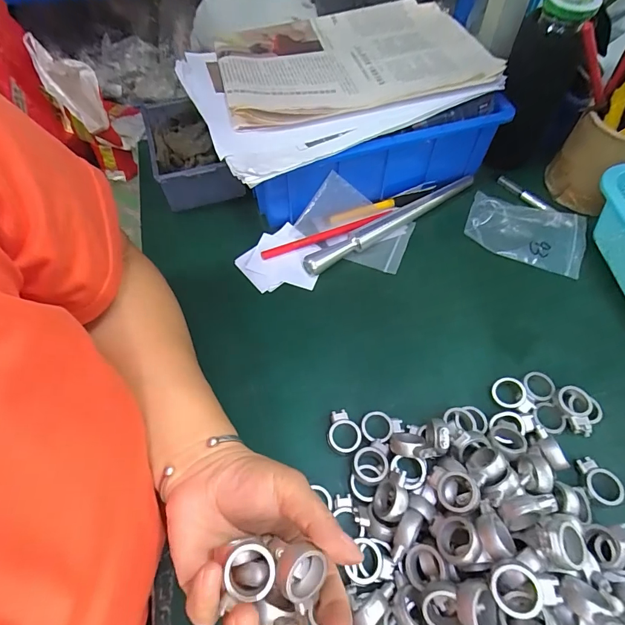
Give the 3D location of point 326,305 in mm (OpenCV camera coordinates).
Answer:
(14, -7, 383)

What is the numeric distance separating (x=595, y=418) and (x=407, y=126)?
31.1cm

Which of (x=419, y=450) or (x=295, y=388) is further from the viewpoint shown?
(x=295, y=388)

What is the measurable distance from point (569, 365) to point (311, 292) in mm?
243

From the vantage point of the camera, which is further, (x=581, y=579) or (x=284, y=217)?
(x=284, y=217)

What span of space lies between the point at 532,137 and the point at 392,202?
0.564ft

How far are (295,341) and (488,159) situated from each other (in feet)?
1.031

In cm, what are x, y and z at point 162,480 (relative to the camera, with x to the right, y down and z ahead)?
(-9.2, 10.4, 23.6)

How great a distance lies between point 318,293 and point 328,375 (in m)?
0.091

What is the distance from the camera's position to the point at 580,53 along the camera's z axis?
36.2 centimetres

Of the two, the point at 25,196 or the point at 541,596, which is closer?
the point at 25,196

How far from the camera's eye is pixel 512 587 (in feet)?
0.721

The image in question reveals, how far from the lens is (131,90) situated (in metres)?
2.355

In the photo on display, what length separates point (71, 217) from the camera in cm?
20.4

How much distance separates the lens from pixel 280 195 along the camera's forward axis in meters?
0.427

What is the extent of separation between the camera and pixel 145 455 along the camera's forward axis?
233 millimetres

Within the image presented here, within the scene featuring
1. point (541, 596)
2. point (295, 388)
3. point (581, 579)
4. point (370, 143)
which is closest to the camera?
point (541, 596)

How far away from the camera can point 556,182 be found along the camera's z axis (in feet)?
1.459

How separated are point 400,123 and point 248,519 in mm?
369

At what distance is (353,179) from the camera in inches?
16.16

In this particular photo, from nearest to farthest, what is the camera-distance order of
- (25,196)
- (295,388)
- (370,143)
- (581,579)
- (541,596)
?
1. (25,196)
2. (541,596)
3. (581,579)
4. (295,388)
5. (370,143)

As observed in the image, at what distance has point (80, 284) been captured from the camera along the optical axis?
0.212m

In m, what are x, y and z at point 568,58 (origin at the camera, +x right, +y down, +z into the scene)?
(0.243, -0.241, 0.365)
